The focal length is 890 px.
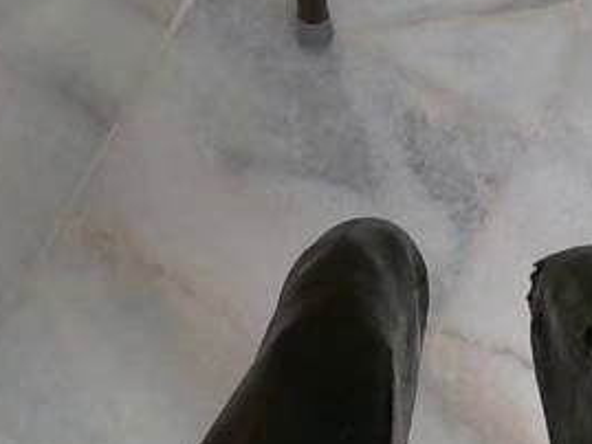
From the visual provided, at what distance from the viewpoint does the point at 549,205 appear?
2.121ft

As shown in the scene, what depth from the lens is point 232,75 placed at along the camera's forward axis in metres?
0.68

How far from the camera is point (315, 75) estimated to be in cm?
67.5

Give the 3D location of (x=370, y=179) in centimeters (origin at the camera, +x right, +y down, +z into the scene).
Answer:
(5.7, -3.2, 66.3)

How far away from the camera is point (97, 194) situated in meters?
0.69

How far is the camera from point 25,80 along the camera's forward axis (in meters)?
0.70

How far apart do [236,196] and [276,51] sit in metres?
0.11

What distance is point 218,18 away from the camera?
2.255 feet

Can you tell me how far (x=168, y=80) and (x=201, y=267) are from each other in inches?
5.63

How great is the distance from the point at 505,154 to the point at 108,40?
310mm

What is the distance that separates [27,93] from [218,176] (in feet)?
0.51

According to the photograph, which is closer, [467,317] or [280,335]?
[280,335]

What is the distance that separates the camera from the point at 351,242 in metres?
0.09

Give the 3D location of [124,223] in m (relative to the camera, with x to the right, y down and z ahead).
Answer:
(-0.123, 0.001, 0.681)

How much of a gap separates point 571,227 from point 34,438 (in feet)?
1.37

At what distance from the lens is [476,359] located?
643mm

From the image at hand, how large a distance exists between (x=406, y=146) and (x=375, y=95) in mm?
45

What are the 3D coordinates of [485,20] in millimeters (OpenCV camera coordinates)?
(145, -154, 665)

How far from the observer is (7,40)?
706 millimetres
